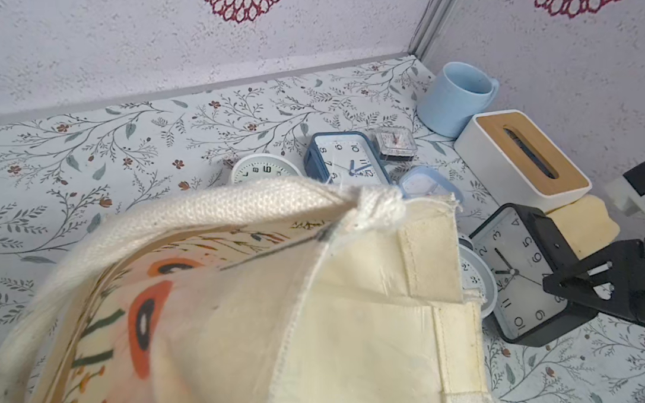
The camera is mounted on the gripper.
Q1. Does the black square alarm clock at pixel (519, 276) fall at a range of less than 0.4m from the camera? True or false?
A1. False.

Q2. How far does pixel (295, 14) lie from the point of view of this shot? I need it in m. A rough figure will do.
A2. Around 0.72m.

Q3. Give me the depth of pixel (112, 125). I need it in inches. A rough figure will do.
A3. Close to 22in.

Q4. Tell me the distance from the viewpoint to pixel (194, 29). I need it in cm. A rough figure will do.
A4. 62cm, roughly.

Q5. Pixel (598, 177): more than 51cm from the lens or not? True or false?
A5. True.

